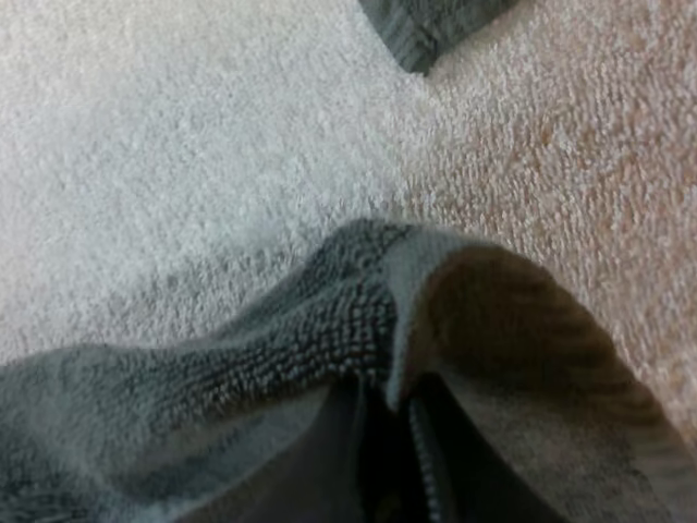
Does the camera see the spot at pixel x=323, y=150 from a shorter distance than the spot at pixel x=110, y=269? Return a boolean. True
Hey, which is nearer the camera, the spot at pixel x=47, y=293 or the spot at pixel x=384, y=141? The spot at pixel x=384, y=141.
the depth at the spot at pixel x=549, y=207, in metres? 0.199 metres.
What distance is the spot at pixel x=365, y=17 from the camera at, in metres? 0.214 metres.
